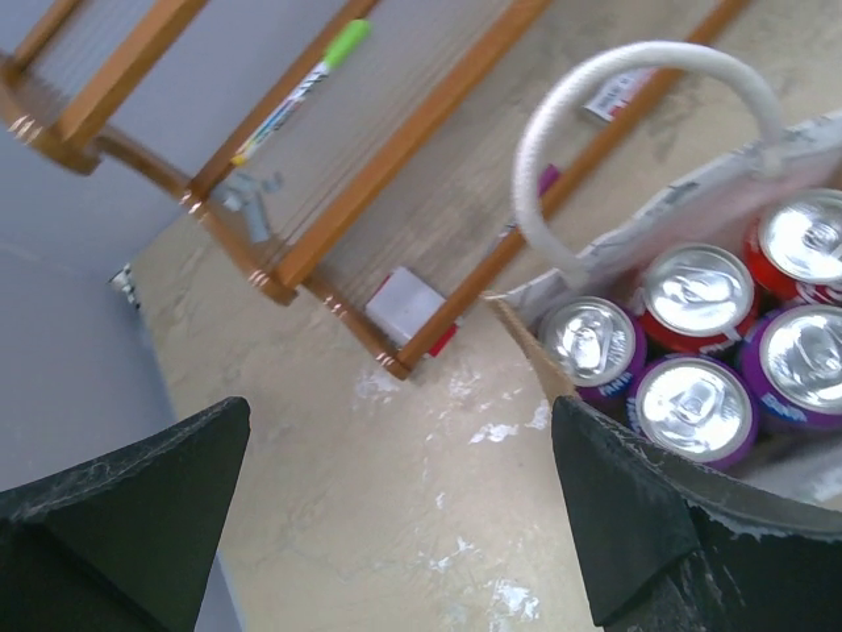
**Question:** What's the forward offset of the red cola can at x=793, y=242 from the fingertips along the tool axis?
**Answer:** Around 0.131 metres

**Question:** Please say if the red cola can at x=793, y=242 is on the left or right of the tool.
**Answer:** Right

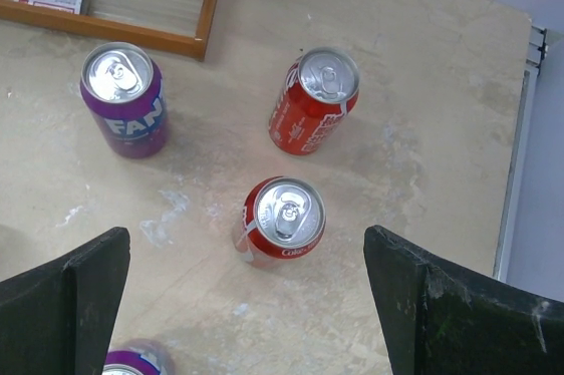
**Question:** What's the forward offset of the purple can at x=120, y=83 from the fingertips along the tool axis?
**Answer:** Around 0.173 metres

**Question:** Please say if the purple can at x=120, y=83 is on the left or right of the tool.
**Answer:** Left

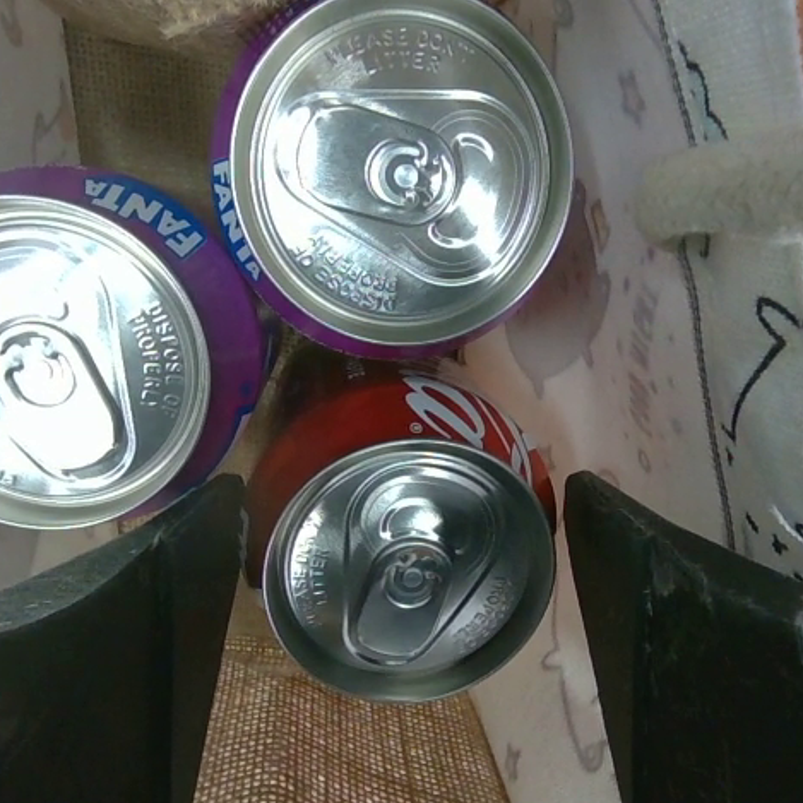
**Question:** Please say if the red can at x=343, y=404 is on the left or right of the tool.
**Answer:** Left

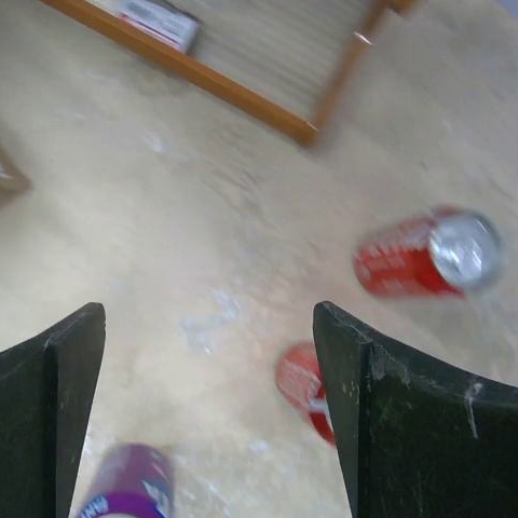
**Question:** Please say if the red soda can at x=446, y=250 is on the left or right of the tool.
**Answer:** Right

